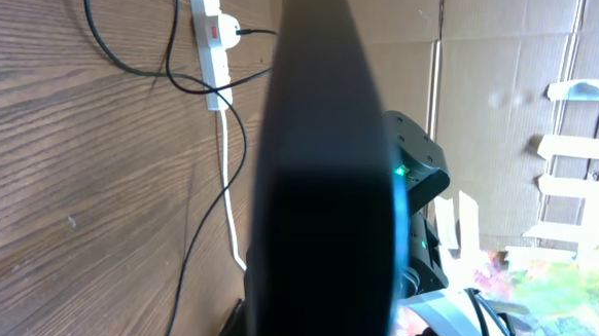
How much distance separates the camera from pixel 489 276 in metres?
1.02

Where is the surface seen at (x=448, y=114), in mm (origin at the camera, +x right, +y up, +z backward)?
(397, 143, -900)

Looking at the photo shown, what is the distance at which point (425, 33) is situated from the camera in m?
0.85

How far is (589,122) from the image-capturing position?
84.8cm

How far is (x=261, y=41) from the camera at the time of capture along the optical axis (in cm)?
83.5

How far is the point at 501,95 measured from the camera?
86.3 centimetres

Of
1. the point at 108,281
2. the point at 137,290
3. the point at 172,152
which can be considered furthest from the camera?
the point at 172,152

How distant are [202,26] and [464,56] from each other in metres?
0.67

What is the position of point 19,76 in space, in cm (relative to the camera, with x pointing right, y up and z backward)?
(-22.0, 7.2, -25.3)

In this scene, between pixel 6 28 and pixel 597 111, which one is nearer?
pixel 6 28

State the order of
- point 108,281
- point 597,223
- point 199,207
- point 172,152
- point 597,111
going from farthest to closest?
1. point 597,223
2. point 597,111
3. point 199,207
4. point 172,152
5. point 108,281

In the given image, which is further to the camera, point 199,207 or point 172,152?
point 199,207

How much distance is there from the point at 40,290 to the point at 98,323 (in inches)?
3.30

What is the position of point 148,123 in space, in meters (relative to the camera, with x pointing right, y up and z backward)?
(-0.188, 0.055, -0.410)

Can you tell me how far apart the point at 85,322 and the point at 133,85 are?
0.26 metres

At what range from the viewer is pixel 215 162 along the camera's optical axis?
0.59m

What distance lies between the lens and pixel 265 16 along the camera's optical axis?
0.86m

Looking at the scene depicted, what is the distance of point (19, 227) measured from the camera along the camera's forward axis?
0.26m

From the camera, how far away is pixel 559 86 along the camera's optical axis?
835 mm

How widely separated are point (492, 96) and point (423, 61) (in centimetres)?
19.8

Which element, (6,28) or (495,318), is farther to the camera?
(495,318)

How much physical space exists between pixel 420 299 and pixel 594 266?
3.193 feet

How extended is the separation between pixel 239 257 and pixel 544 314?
96.1 centimetres
